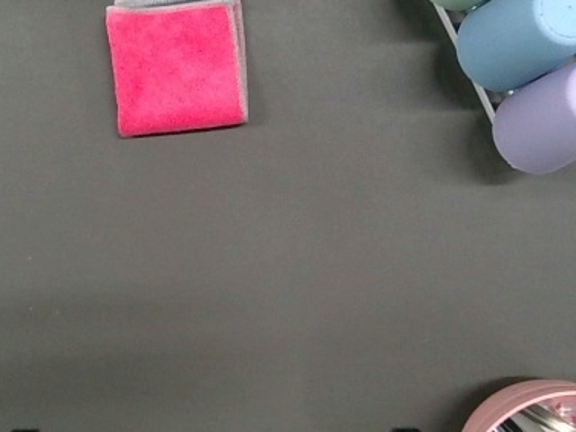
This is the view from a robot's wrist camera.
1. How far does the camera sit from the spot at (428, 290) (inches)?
24.1 inches
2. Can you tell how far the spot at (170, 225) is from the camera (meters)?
0.581 meters
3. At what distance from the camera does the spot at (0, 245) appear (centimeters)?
57.2 centimeters
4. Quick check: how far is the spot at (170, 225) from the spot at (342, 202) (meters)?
0.171 meters
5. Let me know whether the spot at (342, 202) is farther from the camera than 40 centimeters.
Yes
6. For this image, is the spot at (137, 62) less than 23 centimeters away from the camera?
No
